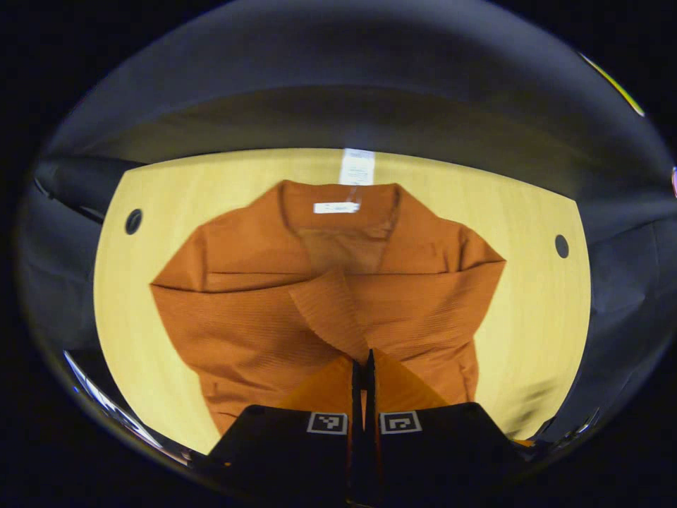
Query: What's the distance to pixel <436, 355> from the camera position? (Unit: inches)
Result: approx. 9 in
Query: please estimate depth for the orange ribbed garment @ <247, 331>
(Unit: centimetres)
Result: approx. 24 cm
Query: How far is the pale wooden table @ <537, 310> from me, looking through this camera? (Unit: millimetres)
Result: approx. 253 mm
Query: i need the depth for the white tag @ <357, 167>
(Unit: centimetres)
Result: approx. 29 cm
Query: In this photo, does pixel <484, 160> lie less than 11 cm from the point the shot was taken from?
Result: no
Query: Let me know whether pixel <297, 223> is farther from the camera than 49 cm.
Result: no
